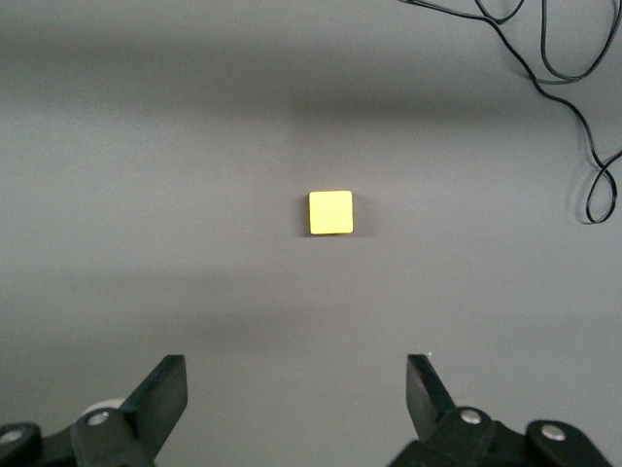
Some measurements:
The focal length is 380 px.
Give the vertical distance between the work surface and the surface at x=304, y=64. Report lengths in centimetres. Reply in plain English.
It's 0.0 centimeters up.
